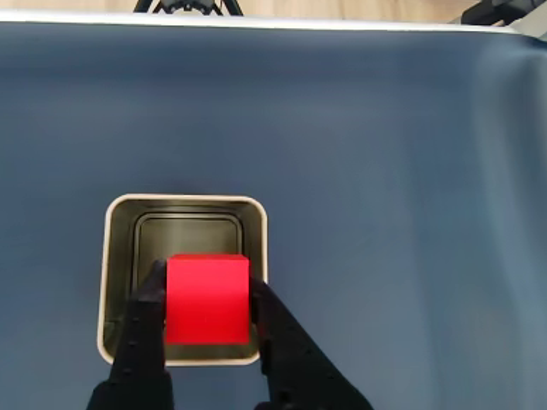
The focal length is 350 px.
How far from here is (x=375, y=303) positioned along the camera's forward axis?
0.775ft

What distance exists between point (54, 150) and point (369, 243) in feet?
0.694

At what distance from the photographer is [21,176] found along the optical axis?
0.632 feet

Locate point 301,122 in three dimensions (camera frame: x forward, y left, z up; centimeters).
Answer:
(24.4, -1.8, 5.7)

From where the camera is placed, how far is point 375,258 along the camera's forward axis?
0.241m

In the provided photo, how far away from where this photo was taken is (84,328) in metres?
0.187

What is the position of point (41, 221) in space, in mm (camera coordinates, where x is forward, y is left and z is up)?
(192, 140, -10)

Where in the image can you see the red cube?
(208, 299)

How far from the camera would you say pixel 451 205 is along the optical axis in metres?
0.260

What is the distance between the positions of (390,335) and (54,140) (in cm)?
24.6

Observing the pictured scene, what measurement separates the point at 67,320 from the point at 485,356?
0.261m

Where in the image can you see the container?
(118, 284)

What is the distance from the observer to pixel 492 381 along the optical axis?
24.6 centimetres

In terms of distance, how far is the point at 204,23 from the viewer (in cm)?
23.8

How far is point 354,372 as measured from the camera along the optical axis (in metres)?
0.228

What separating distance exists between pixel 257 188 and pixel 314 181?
0.039 metres
